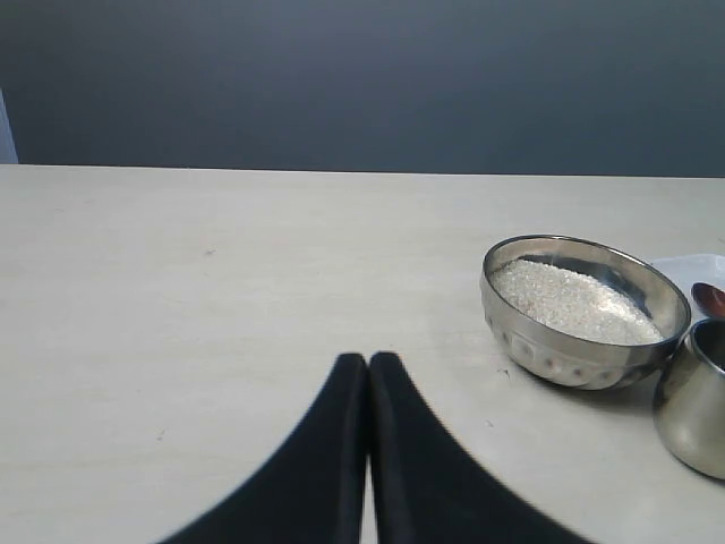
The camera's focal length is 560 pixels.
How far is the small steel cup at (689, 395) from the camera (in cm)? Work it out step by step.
Actual size ≈ 8.4 cm
Edges: (689, 331), (689, 467)
Size in the image = 467 - 331 = 136 px
Distance = focal length × actual size / size in the image = 560 × 8.4 / 136 = 34.6 cm
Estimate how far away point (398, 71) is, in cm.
88.6
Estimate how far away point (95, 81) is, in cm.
84.4
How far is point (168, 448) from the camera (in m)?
0.332
